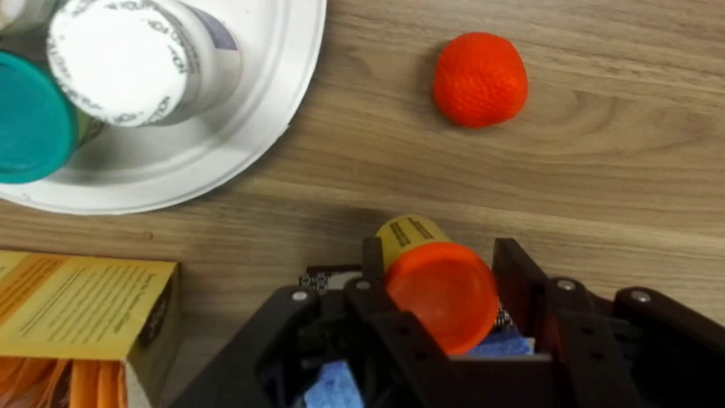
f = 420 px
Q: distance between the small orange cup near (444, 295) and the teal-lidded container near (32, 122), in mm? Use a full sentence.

The straight-line distance between the small orange cup near (444, 295) and the teal-lidded container near (32, 122) is 172 mm.

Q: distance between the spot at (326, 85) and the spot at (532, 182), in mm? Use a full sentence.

The straight-line distance between the spot at (326, 85) and the spot at (532, 182) is 137 mm.

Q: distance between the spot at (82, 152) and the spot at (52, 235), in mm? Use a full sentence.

The straight-line distance between the spot at (82, 152) and the spot at (52, 235) is 60 mm.

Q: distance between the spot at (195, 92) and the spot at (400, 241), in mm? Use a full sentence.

The straight-line distance between the spot at (195, 92) and the spot at (400, 241) is 96 mm.

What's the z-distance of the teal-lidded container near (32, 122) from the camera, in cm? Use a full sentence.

In this image, the depth of the teal-lidded container near (32, 122) is roughly 15.8 cm.

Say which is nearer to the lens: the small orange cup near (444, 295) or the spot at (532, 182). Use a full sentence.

Between the spot at (532, 182) and the small orange cup near (444, 295), the nearer to the camera turns out to be the small orange cup near (444, 295).

